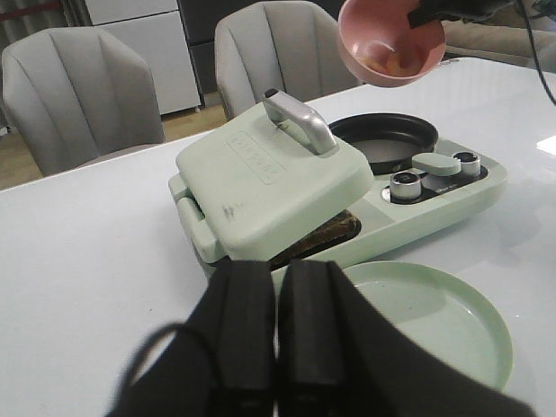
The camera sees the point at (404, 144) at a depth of 61 cm.
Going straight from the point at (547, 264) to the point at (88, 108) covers 155 cm.
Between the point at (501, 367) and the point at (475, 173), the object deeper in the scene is the point at (475, 173).
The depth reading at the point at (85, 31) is 156 cm.
